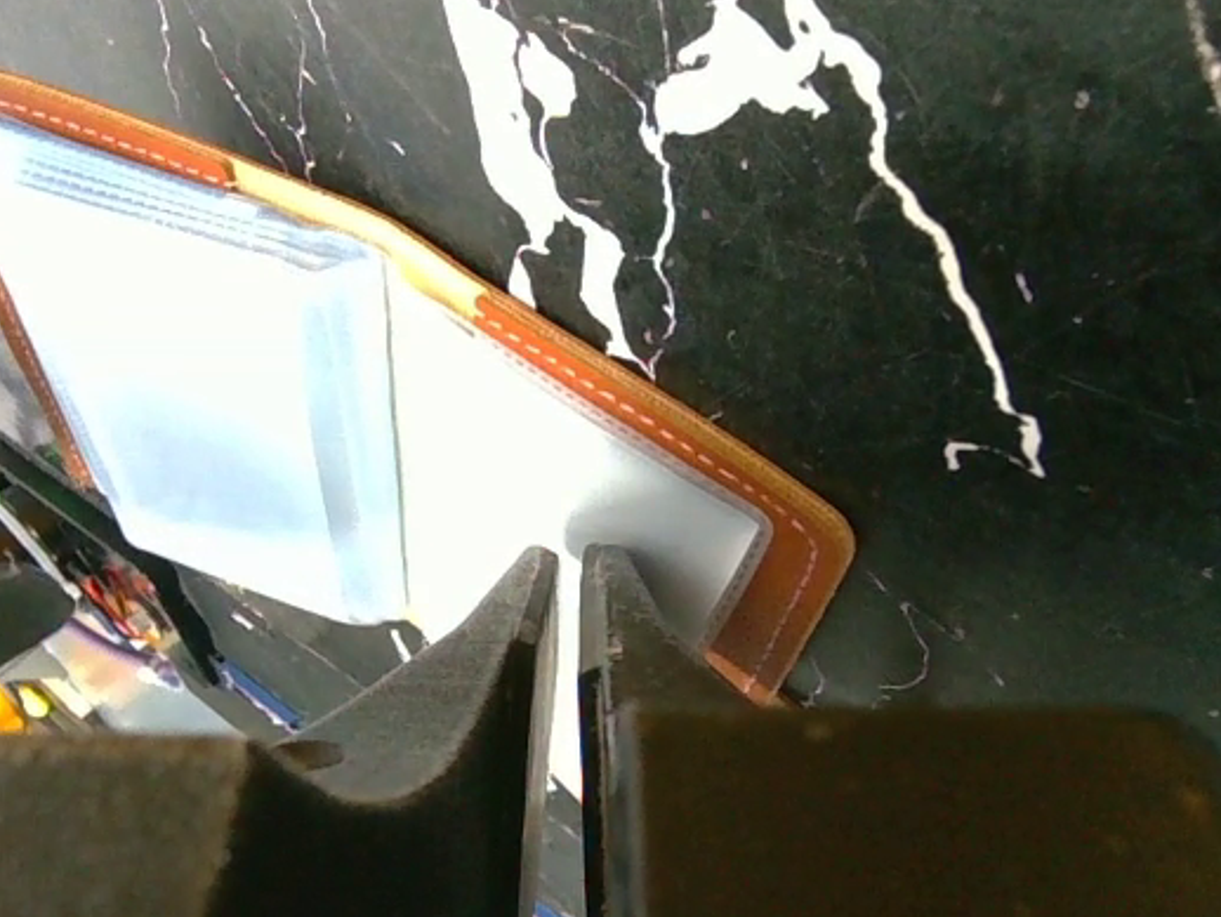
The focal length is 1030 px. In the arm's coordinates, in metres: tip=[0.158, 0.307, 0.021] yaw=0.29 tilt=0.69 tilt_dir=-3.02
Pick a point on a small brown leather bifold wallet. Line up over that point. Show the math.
Small brown leather bifold wallet: at (335, 423)
Spot straight below the gripper: (602, 530)
Error right in the picture ≈ -0.044 m
Error up in the picture ≈ 0.005 m
Picture right, in the arm's axes = (cos(yaw), sin(yaw)) = (cos(0.29), sin(0.29)) = (0.958, 0.286)
Picture up, in the arm's axes = (-sin(yaw), cos(yaw)) = (-0.286, 0.958)
Move = error right × picture right + error up × picture up = -0.044 × (0.958, 0.286) + 0.005 × (-0.286, 0.958) = (-0.044, -0.008) m
Goal = tip + move = (0.158, 0.307) + (-0.044, -0.008) = (0.114, 0.299) m
Length of the move = √((-0.044)² + (-0.008)²) = 0.045 m
Lined up before the move (within 0.02 m)? 0.045 ≥ 0.02, so no
